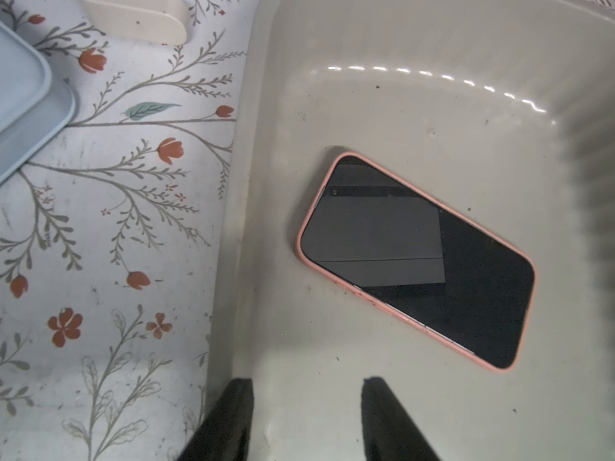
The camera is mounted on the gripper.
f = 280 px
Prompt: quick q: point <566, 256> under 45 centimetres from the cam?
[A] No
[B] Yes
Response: [B] Yes

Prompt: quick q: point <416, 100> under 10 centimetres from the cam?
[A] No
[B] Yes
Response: [A] No

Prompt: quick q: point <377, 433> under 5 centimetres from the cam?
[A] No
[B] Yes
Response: [A] No

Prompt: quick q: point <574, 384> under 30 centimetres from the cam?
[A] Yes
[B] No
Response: [A] Yes

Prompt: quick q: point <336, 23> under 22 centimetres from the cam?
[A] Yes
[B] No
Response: [A] Yes

